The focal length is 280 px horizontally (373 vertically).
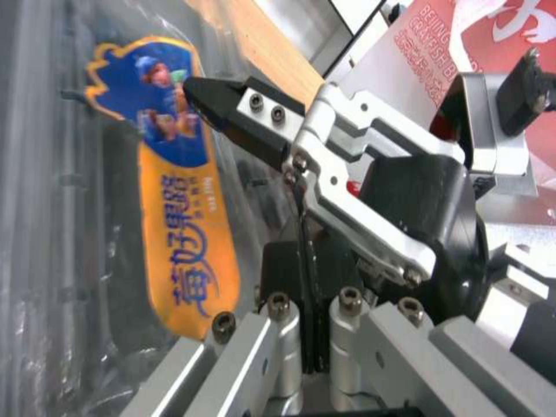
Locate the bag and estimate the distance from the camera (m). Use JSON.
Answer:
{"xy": [463, 35], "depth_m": 0.208}

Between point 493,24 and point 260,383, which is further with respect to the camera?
point 493,24

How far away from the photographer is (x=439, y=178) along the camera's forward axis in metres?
0.088

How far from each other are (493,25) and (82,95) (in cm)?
26.7

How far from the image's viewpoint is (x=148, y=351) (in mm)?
125

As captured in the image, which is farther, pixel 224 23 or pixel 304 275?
pixel 224 23

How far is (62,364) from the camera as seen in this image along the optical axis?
0.101 meters

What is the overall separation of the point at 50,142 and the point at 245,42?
0.334 m

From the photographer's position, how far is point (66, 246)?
4.68 inches

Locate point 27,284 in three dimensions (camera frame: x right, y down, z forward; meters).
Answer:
(-0.094, 0.021, 0.104)

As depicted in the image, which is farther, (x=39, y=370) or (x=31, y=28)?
(x=31, y=28)

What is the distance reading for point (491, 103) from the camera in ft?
0.408

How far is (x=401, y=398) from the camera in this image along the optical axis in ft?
0.239

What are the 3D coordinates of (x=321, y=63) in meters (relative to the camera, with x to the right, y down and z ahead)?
(0.469, -1.166, 2.980)

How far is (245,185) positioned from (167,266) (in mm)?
103

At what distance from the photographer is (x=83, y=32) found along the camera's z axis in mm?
178

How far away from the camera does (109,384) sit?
0.109m

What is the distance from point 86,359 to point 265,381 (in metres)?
0.074
